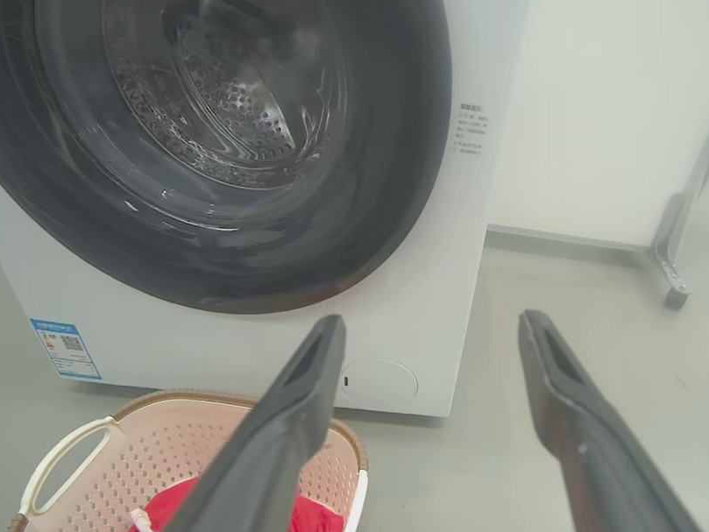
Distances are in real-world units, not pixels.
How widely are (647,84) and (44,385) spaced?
1.32m

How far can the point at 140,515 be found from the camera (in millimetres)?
531

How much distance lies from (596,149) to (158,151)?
0.96 m

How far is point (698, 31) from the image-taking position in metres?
0.82

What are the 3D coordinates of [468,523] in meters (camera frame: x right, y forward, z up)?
(0.146, 0.532, -0.336)

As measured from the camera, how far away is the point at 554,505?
524mm

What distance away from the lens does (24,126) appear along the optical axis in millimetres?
465

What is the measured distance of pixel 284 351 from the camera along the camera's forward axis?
0.62m

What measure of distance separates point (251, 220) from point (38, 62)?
23.7 centimetres

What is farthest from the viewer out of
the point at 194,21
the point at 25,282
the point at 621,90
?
the point at 621,90

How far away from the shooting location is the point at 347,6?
0.37 meters

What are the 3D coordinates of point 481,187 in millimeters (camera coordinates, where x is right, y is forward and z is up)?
(134, 451, 84)

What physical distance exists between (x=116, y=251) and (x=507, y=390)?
607mm

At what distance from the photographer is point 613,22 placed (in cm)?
86.3

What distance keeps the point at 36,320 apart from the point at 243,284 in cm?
34.8

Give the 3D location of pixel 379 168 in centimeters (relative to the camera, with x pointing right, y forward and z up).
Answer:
(2.4, 41.8, 9.2)

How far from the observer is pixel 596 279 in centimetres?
103.9

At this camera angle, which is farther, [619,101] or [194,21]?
[619,101]

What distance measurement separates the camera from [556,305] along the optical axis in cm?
94.9

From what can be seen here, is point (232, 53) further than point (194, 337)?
No

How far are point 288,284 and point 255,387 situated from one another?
24.1 centimetres

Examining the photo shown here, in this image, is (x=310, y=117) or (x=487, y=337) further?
(x=487, y=337)

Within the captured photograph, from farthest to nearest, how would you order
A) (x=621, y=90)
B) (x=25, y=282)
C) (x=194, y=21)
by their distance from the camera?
(x=621, y=90)
(x=25, y=282)
(x=194, y=21)
